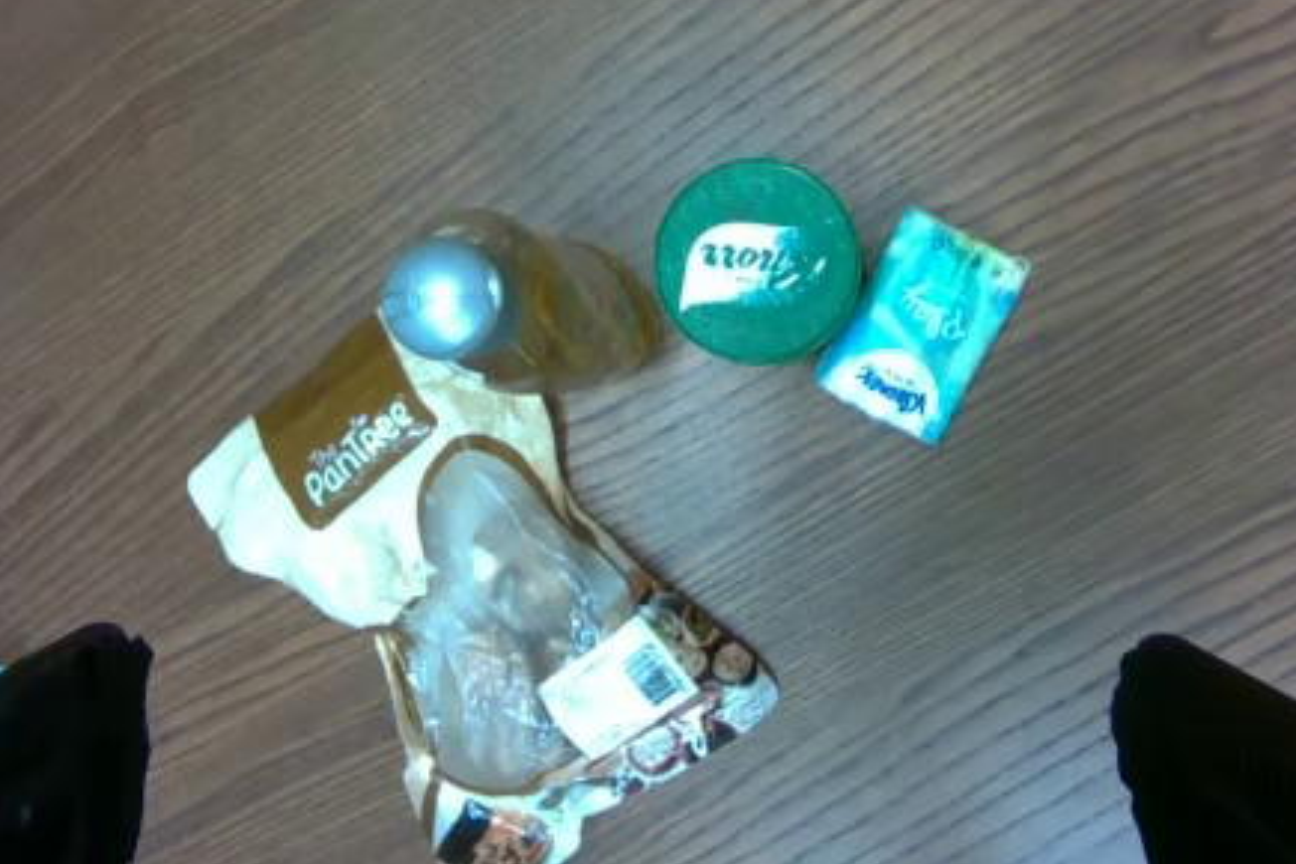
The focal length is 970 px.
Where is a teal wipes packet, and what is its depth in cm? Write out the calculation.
Pixel: (907, 356)
Opposite edges: (873, 414), (971, 237)
Span in the image = √((971 − 873)² + (414 − 237)²) = 202 px
Physical span ≈ 7.3 cm
Depth = focal length × physical span ÷ span in the image = 970 × 7.3 ÷ 202 = 35.1 cm
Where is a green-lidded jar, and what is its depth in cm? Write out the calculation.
Pixel: (761, 260)
Opposite edges: (656, 260), (859, 260)
Span in the image = 859 − 656 = 203 px
Physical span ≈ 6.3 cm
Depth = focal length × physical span ÷ span in the image = 970 × 6.3 ÷ 203 = 30.1 cm
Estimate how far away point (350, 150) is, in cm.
42.1
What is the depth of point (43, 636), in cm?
44.6
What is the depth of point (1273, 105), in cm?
35.4
